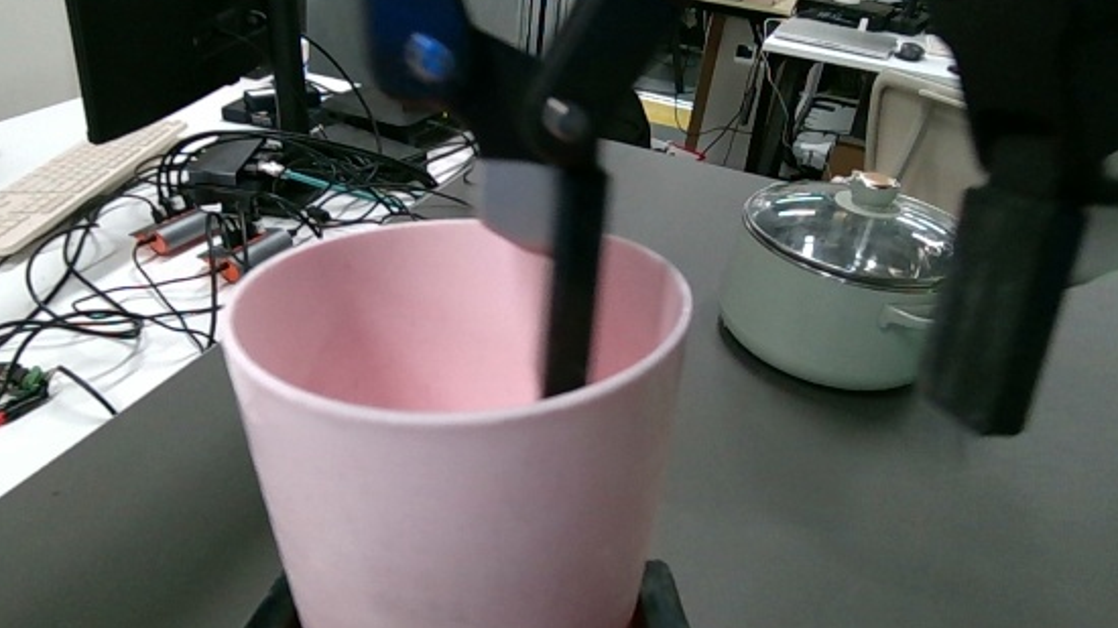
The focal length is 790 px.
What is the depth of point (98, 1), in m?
0.77
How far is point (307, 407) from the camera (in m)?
0.09
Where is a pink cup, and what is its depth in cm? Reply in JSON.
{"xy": [460, 531], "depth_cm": 9.4}
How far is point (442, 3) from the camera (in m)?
0.12
